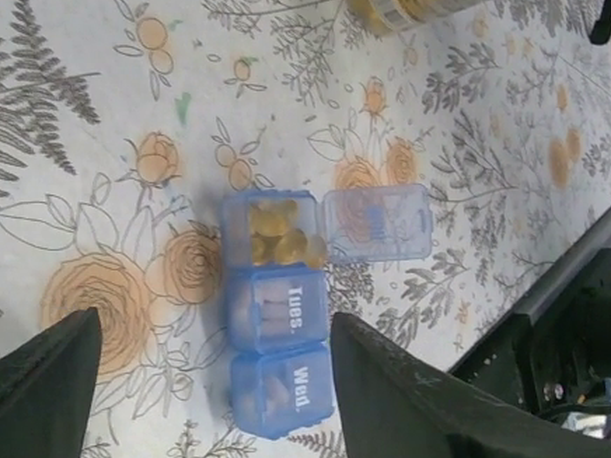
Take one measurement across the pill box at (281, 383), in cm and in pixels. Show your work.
Physical size ≈ 2.8 cm
Endpoints: (277, 353), (288, 433)
Size in pixels = √((288 - 277)² + (433 - 353)²) = 81 px
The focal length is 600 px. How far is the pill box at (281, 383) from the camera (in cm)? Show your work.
Distance from the camera = focal length · physical size / size in pixels = 600 · 2.8 / 81 = 20.7 cm
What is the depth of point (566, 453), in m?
0.064
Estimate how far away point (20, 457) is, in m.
0.093
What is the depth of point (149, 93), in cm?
20.7
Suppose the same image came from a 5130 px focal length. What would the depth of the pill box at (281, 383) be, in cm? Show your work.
Distance from the camera = focal length · physical size / size in pixels = 5130 · 2.8 / 81 = 177.3 cm
